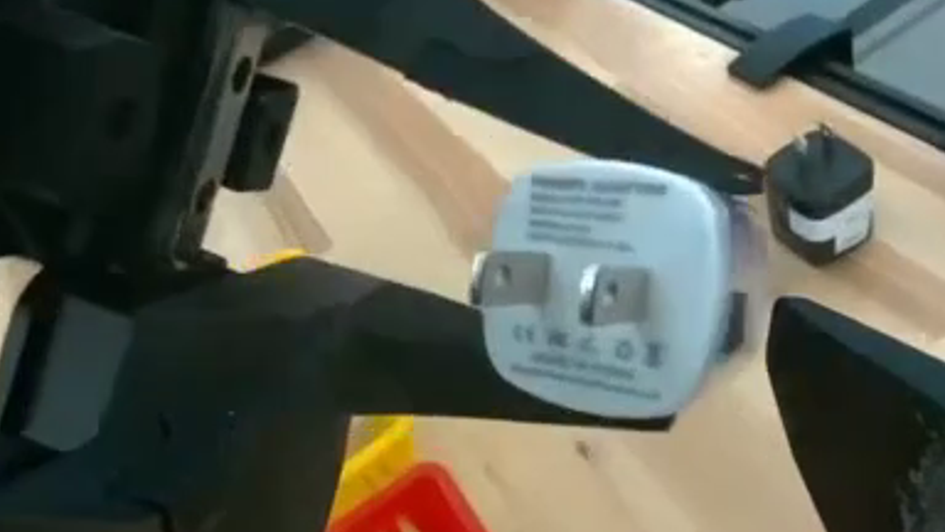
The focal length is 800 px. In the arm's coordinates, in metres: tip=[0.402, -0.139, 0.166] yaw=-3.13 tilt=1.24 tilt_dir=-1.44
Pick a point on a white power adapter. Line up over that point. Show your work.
White power adapter: pixel (621, 269)
Where the gripper would land: (571, 331)
Error right in the image ≈ 0.010 m
Error up in the image ≈ -0.005 m (measured parallel to the ground, though from here the point appears above the landing spot)
Image right, in the arm's axes = (cos(yaw), sin(yaw)) = (cos(-3.13), sin(-3.13)) = (-1.000, -0.012)
Image up, in the arm's axes = (-sin(yaw), cos(yaw)) = (0.012, -1.000)
Move = error right * image right + error up * image up = 0.010 * (-1.000, -0.012) + (-0.005) * (0.012, -1.000) = (-0.010, 0.005) m
Goal = tip + move = (0.402, -0.139) + (-0.010, 0.005) = (0.392, -0.134) m
Distance to move = sqrt((-0.010)^2 + 0.005^2) = 0.011 m
Lined up before moving (within 0.02 m)? 0.011 < 0.02, so yes
